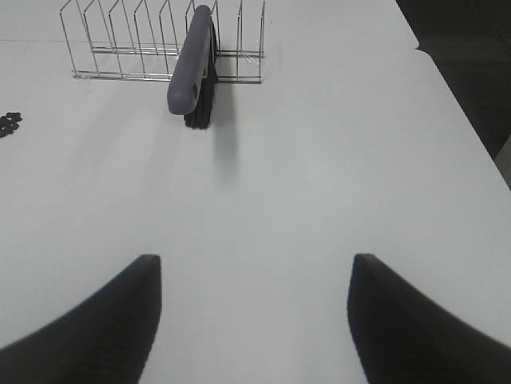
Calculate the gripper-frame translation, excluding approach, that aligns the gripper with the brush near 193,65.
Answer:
Left by 0.060 metres / up by 0.032 metres
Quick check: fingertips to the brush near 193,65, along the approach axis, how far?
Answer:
0.347 metres
